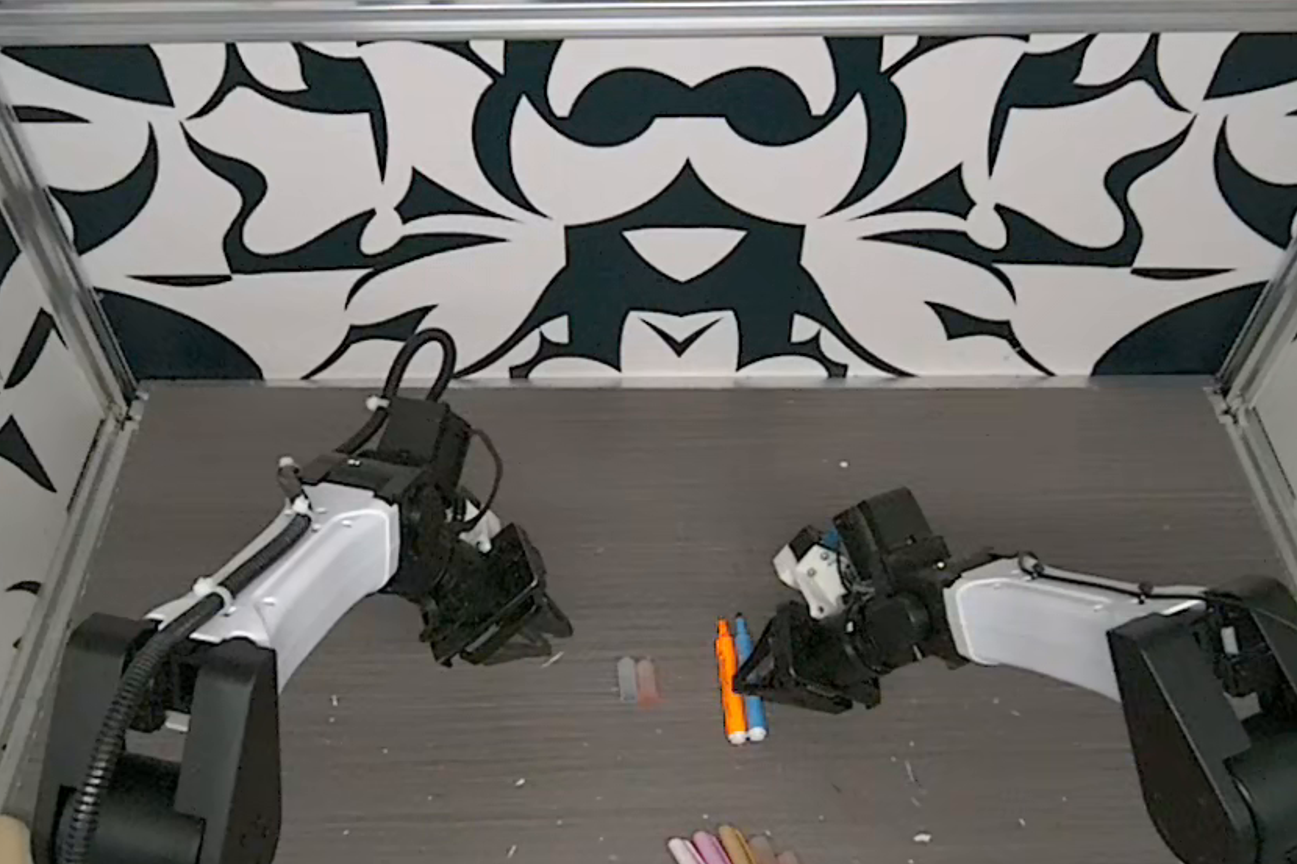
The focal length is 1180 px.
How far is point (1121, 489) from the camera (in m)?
1.198
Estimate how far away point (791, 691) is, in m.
0.916
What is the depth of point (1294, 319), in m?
1.171
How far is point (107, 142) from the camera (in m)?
1.055
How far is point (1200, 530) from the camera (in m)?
1.130
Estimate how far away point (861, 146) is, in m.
1.073
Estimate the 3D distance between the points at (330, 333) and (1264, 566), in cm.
94.1
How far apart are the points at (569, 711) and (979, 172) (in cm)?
61.9
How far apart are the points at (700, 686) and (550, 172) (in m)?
0.487
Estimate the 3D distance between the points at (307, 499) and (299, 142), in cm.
51.8
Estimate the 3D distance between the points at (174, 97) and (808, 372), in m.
0.669
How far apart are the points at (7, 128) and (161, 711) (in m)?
0.702
